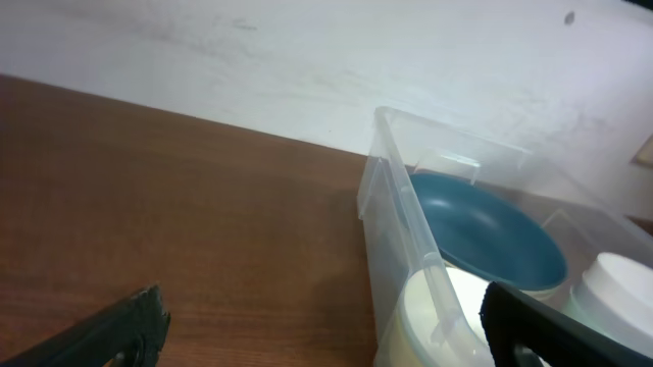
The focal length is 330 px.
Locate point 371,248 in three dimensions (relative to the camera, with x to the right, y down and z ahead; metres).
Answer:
(0.052, 0.075, 0.388)

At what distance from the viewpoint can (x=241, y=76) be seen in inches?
22.17

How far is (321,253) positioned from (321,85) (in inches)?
12.80

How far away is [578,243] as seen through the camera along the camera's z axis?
1.318 ft

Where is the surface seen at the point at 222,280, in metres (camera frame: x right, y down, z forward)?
(-0.097, 0.090, 0.308)

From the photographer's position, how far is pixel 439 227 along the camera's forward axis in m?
0.457

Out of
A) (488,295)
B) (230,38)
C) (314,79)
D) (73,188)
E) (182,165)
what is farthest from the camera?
(314,79)

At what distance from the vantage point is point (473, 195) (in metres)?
0.468

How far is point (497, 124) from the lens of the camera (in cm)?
65.4

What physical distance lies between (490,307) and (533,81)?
66.2 centimetres

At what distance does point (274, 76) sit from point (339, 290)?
0.386m

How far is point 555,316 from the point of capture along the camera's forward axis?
71 millimetres

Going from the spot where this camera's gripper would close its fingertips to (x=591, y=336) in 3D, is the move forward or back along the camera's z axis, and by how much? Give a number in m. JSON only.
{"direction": "back", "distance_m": 0.032}

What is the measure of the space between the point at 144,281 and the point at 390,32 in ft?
1.646

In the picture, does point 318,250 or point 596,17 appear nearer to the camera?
point 318,250

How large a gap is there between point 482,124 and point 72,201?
2.171 feet

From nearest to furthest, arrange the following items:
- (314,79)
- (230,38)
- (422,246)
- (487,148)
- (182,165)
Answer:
1. (422,246)
2. (182,165)
3. (487,148)
4. (230,38)
5. (314,79)

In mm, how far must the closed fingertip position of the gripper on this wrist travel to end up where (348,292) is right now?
258

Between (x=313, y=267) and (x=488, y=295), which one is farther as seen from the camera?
(x=313, y=267)

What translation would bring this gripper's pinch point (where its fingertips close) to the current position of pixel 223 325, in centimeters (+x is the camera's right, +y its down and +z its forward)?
(-8.4, 8.2, 17.4)

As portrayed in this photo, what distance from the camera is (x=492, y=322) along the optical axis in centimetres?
9.1

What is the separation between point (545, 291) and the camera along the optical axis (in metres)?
0.318

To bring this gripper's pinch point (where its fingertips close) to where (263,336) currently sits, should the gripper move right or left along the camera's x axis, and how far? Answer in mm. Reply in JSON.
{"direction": "left", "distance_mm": 51}

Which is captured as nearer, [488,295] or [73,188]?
[488,295]

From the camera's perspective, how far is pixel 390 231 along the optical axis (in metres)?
0.327

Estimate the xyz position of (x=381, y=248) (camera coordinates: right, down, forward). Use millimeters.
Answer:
(57, 68, 351)

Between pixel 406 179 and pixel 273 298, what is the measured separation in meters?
0.162
